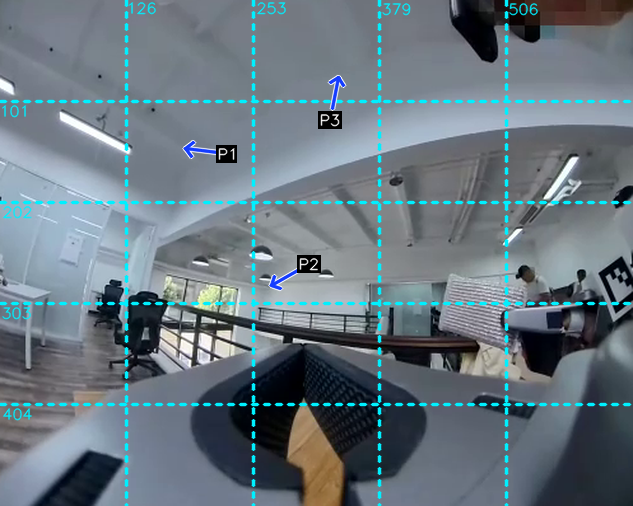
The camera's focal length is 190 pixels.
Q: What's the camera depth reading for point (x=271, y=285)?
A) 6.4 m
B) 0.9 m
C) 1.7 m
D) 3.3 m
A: A) 6.4 m
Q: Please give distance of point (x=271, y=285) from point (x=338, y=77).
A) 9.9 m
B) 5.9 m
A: B) 5.9 m
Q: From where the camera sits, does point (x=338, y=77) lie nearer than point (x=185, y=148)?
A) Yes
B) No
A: A) Yes
